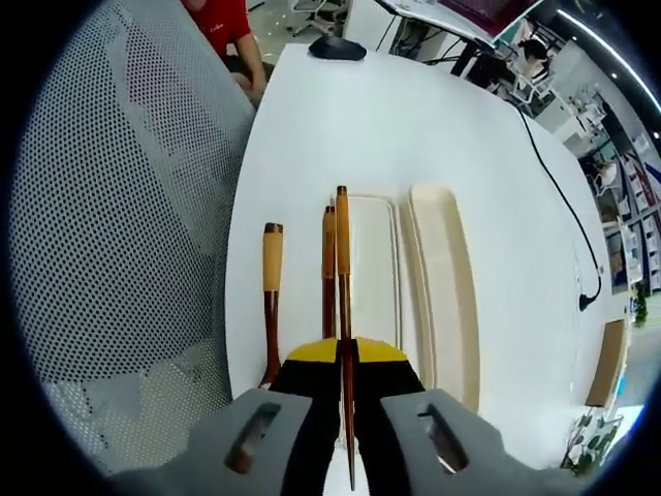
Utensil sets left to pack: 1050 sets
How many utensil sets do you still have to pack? 1050 sets
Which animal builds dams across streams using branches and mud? The beaver
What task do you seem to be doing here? I seem to be packing wooden utensils into a long, light-coloured case.
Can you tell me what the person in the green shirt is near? The shirt is red, not green; they're near the table
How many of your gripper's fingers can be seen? Two fingers
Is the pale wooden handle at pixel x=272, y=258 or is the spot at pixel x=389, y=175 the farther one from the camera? the spot at pixel x=389, y=175
